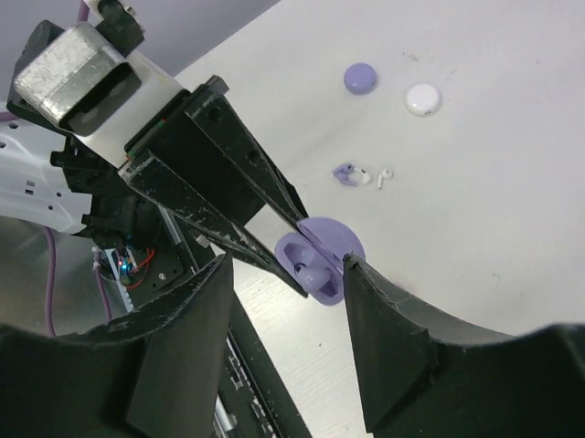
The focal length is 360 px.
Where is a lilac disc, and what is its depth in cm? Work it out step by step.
Pixel: (360, 78)
Opposite edges: (344, 78), (377, 78)
Apparent size = 377 - 344 = 33 px
True size ≈ 5.1 cm
Distance from the camera = focal length × true size / apparent size = 360 × 5.1 / 33 = 55.6 cm
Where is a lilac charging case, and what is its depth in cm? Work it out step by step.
Pixel: (312, 255)
Opposite edges: (298, 282), (351, 231)
Apparent size = √((351 - 298)² + (282 - 231)²) = 74 px
True size ≈ 4.0 cm
Distance from the camera = focal length × true size / apparent size = 360 × 4.0 / 74 = 19.5 cm
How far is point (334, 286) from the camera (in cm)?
19.9
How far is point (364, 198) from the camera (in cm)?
51.7
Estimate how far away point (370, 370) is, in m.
0.096
